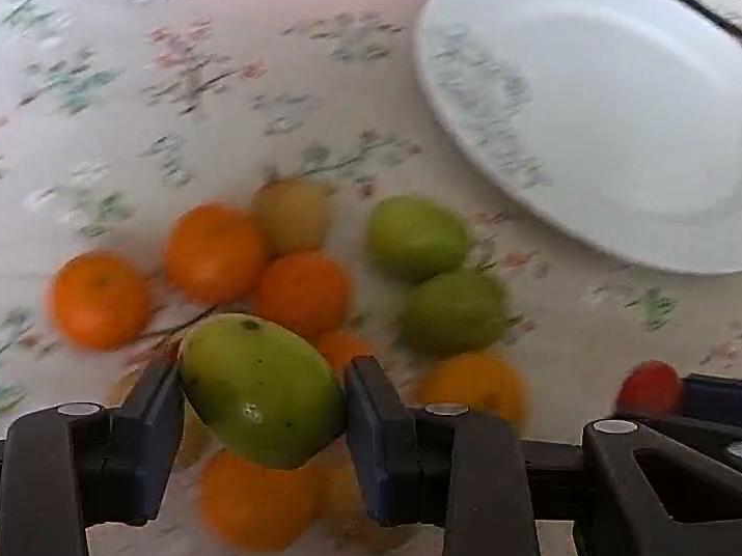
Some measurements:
Question: Does sliding the white plate near (593, 98) across to the green fruit near (258, 383) bring it closer to the camera or take it farther from the camera? Answer in JSON.
Answer: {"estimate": "closer"}

Question: width of the green fruit near (258, 383) more than 0.07 m? Answer in JSON.
Answer: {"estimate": false}

Question: Image-space vertical direction of the green fruit near (258, 383) relative to the orange near (218, 252): up or down? Answer in JSON.
Answer: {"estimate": "down"}

Question: Could you check if the white plate near (593, 98) is to the left or right of the orange near (218, 252) in this image? Answer in JSON.
Answer: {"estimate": "right"}

Question: Toward which side of the frame must the green fruit near (258, 383) be moved to get to the white plate near (593, 98)? Say left or right. Answer in JSON.
Answer: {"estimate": "right"}

Question: Which direction, right or left, would a robot push the floral cloth near (17, 93) to get it to the orange near (218, 252)? Answer in JSON.
Answer: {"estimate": "right"}

Question: Which way in the image, up or down, should the robot move the white plate near (593, 98) to put it at the orange near (218, 252)? Answer in JSON.
Answer: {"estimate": "down"}

Question: The floral cloth near (17, 93) won't move. To reach it, does the green fruit near (258, 383) go up or down in the image? Answer in JSON.
Answer: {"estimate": "up"}

